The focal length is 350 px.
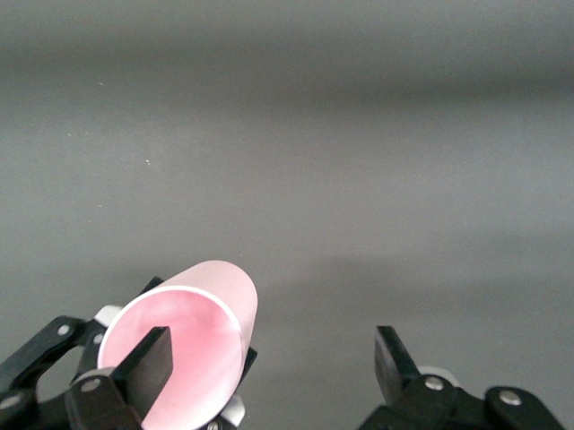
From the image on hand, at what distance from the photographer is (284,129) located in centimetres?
41.6

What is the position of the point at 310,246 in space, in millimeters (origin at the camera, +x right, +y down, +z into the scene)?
(26, 38, 428)

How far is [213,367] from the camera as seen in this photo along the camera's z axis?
225 mm

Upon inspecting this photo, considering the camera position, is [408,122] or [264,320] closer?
[408,122]

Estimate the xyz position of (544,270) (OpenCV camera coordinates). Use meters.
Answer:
(0.312, 0.066, 0.419)

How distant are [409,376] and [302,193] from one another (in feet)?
1.054

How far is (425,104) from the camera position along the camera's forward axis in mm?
407

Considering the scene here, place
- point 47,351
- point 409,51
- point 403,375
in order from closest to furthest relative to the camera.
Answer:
1. point 403,375
2. point 47,351
3. point 409,51

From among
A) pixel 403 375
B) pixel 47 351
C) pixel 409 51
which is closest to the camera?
pixel 403 375

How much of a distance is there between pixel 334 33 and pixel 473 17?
0.159 m

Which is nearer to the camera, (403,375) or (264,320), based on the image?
(403,375)

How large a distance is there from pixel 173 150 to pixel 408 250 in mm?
312

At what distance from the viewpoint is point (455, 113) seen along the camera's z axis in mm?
407

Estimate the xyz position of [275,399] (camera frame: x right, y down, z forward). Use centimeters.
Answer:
(-1.8, 23.9, 44.7)

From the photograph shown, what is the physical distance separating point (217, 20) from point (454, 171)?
33.4 centimetres

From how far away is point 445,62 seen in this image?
15.83 inches

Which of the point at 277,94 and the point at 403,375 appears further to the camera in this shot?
the point at 277,94

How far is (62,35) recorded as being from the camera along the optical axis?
16.37 inches

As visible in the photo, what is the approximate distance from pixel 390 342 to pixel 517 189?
37.4 cm

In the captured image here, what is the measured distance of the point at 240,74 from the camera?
412 mm

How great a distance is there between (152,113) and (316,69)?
0.204 meters

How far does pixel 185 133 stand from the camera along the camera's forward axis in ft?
1.382

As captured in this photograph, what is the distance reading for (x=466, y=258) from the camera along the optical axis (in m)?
0.422
